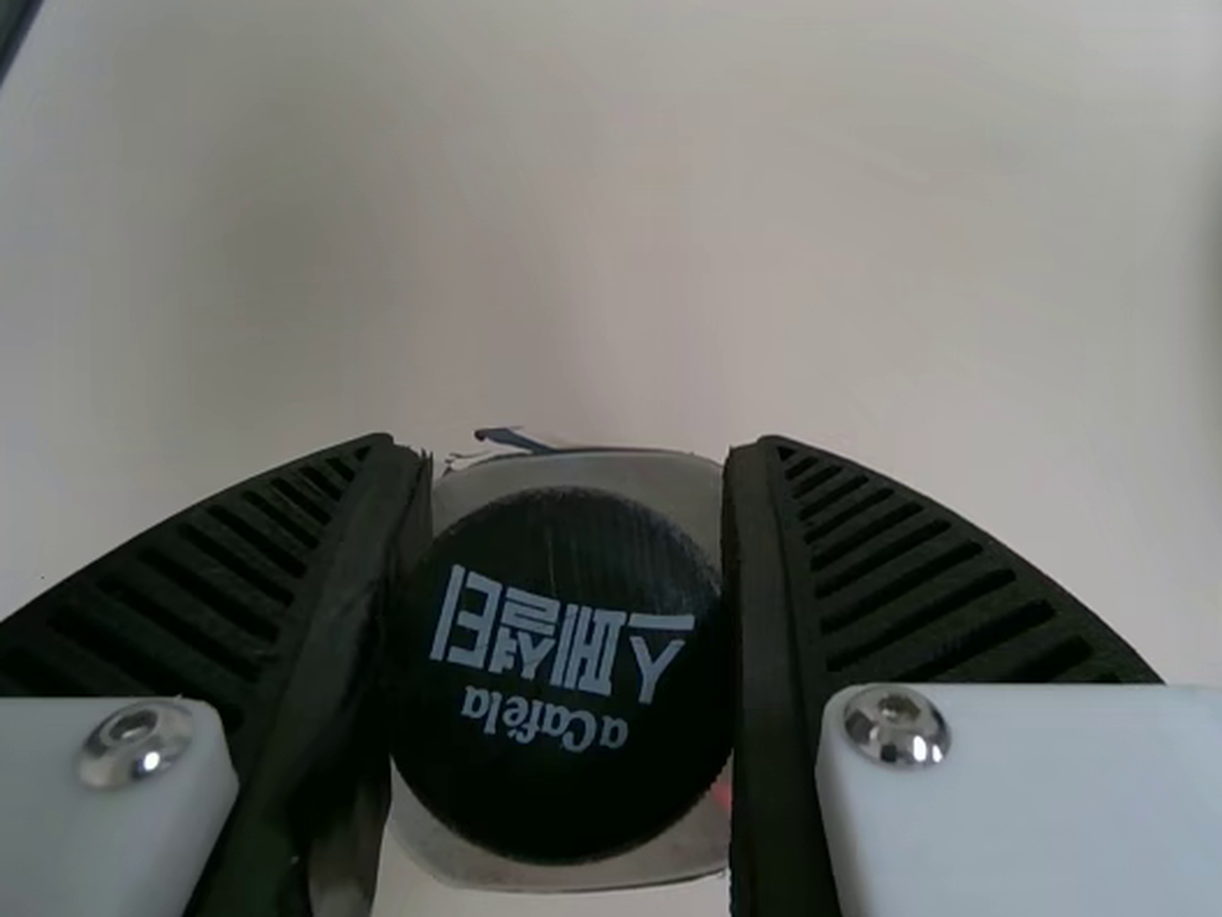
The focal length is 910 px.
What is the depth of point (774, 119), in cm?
30.5
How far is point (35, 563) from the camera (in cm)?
26.2
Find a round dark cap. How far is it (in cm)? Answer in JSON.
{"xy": [561, 665], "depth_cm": 9.5}
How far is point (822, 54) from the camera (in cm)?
31.3
